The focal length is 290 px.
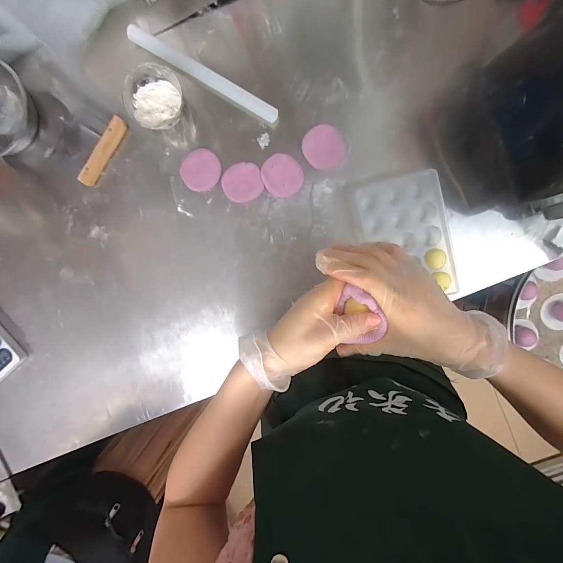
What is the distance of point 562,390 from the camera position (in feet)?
0.917

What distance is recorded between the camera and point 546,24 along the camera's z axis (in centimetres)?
46.9

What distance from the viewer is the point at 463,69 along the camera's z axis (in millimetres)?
636

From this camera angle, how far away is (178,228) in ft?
1.969

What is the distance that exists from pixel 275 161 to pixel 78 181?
1.311 ft

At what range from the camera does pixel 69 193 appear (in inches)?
23.70

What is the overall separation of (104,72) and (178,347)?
0.607 m

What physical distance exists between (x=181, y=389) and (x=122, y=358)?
14.6 cm

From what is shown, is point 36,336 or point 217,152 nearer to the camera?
point 217,152

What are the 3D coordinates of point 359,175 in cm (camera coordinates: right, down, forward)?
(15.5, -21.1, 57.6)

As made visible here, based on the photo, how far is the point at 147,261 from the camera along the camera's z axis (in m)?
0.609

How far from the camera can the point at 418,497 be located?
8.33 inches

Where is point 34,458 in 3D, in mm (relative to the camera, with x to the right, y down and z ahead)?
(-573, 409, 669)

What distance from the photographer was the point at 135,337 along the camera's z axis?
634 mm

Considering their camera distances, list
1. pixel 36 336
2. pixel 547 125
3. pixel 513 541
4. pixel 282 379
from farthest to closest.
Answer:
pixel 36 336 → pixel 547 125 → pixel 282 379 → pixel 513 541

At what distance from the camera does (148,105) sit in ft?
1.843

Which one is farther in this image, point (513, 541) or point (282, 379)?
point (282, 379)

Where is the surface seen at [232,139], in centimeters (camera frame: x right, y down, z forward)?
(-9.8, -28.5, 57.7)

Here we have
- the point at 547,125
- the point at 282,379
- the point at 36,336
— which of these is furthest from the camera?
the point at 36,336

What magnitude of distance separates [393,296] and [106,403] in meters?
0.683

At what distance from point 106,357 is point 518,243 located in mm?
891

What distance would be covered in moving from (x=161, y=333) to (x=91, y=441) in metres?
0.316

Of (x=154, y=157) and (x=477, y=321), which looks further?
(x=154, y=157)
